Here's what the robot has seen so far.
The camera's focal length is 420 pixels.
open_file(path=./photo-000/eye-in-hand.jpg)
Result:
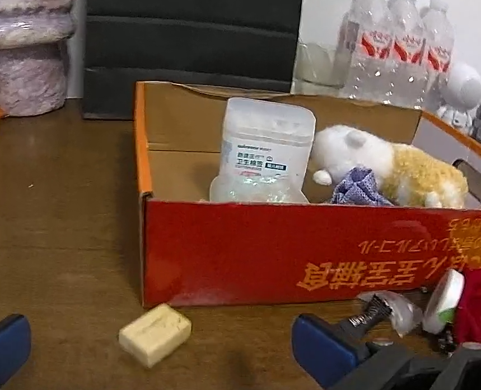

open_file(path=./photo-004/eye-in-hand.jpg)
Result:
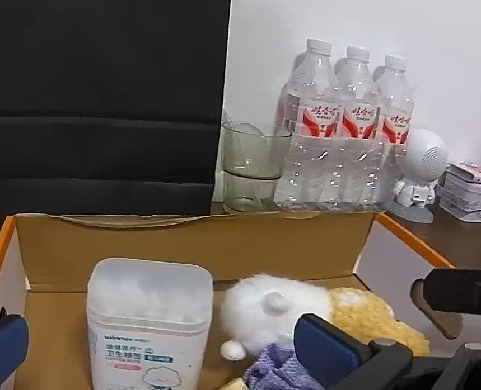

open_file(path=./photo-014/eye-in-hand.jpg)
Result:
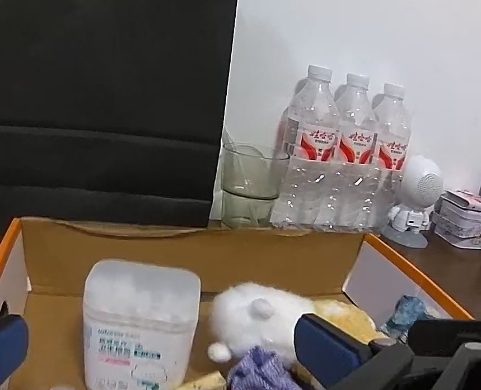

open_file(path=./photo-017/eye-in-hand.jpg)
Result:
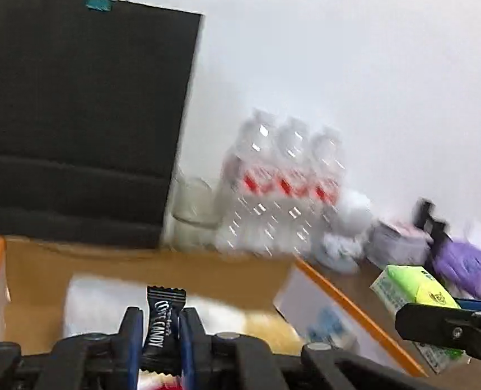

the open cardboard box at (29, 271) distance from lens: 36.2 centimetres
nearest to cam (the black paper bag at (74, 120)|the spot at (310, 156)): the black paper bag at (74, 120)
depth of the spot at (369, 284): 67.9 centimetres
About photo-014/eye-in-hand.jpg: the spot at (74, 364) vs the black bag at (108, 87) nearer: the spot at (74, 364)
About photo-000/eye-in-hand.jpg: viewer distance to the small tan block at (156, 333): 19.4 centimetres
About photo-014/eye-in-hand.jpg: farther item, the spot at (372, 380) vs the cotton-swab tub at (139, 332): the cotton-swab tub at (139, 332)
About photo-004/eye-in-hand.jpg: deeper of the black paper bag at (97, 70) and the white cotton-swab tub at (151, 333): the black paper bag
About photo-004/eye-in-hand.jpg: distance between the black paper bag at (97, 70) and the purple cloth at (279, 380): 30.8 centimetres
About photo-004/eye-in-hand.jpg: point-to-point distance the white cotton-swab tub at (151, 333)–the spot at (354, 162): 43.2 centimetres
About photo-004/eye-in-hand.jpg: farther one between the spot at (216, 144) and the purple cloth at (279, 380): the spot at (216, 144)
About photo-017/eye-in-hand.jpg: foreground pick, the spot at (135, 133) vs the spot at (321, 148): the spot at (135, 133)
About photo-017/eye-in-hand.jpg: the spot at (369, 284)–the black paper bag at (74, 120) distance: 52.7 centimetres
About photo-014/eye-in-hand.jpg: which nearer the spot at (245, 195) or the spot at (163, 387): the spot at (163, 387)
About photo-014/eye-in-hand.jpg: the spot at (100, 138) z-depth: 40.3 centimetres
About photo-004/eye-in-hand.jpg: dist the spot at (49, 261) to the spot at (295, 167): 33.6 centimetres
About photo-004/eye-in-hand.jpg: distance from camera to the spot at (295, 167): 53.9 centimetres
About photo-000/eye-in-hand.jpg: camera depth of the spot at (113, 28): 44.4 centimetres
